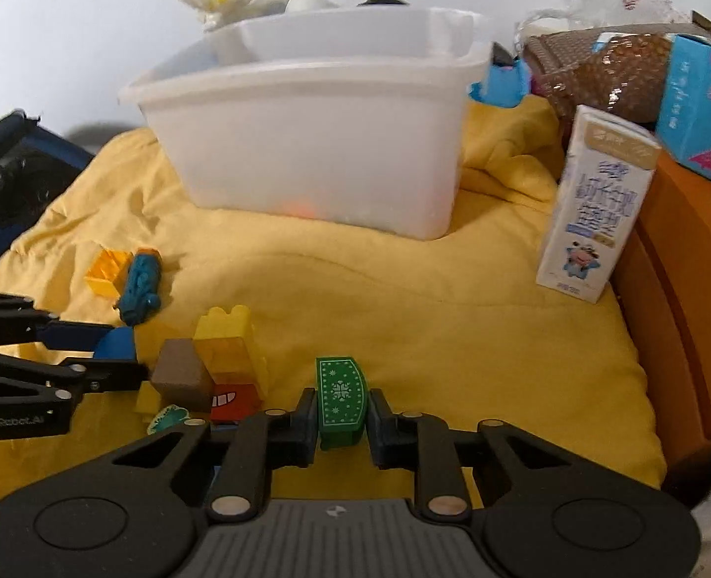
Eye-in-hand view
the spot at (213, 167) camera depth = 27 centimeters
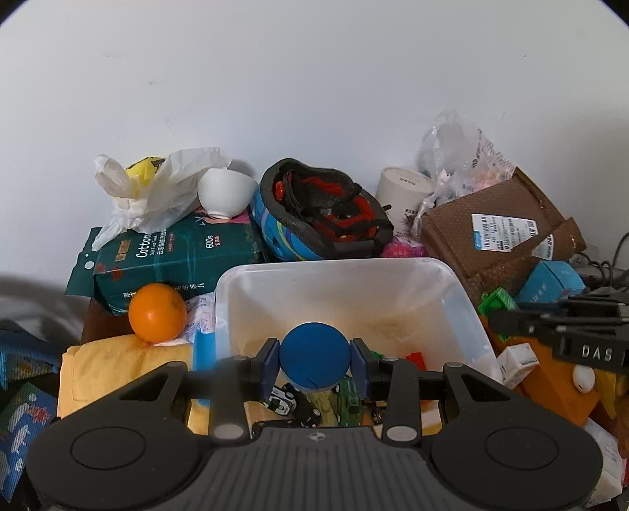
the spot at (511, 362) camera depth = 30 centimeters
